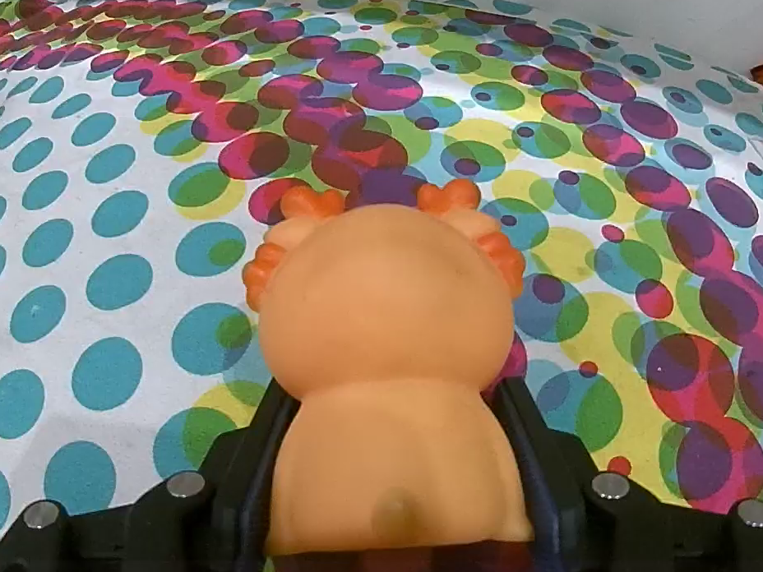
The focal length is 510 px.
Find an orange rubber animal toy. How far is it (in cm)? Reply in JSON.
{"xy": [382, 307], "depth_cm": 8.7}
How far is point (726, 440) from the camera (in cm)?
11.6
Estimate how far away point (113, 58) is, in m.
0.251
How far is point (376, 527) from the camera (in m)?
0.067
